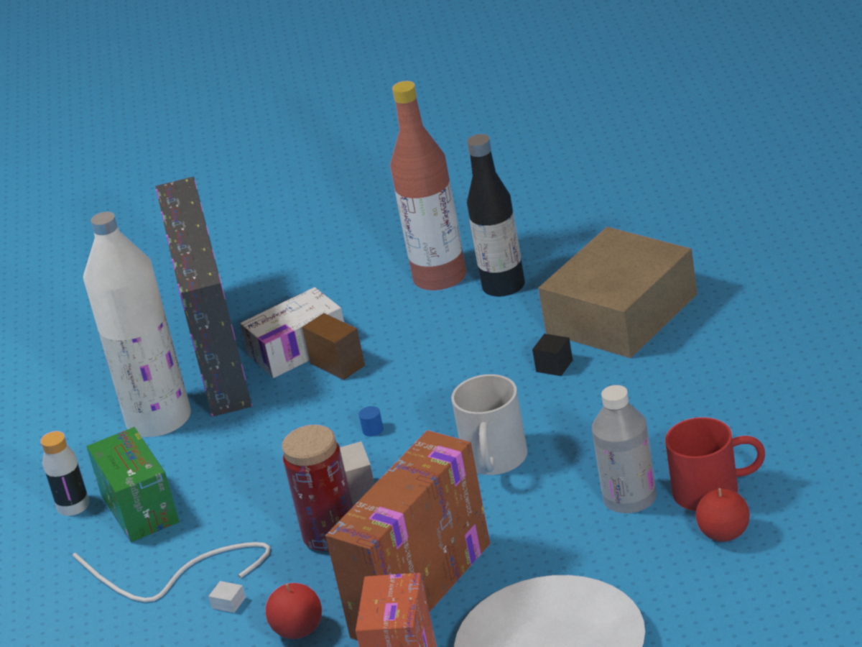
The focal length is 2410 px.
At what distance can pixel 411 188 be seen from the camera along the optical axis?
3.25m

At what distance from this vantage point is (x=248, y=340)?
10.644 feet

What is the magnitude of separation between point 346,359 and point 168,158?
729mm

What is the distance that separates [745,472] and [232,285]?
90.0cm

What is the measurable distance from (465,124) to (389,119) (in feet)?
0.42

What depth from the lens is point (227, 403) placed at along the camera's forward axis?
3163 millimetres

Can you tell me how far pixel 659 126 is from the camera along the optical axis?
3.61m

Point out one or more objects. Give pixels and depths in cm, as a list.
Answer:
- jar [316,482]: 283.3 cm
- mug [490,423]: 292.6 cm

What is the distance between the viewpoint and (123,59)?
13.400ft

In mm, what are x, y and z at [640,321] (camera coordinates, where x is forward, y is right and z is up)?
(3122, 271, 2)

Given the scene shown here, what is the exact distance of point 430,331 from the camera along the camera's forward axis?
3.25m

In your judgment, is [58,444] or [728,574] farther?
[58,444]

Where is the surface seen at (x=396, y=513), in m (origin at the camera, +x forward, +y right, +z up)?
(2.687, -0.039, -0.212)

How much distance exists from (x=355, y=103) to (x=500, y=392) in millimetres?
961

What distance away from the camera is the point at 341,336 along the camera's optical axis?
3.17 metres

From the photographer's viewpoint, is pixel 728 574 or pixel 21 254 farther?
pixel 21 254

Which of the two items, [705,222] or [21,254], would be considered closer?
[705,222]

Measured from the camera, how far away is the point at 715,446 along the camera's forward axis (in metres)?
2.88
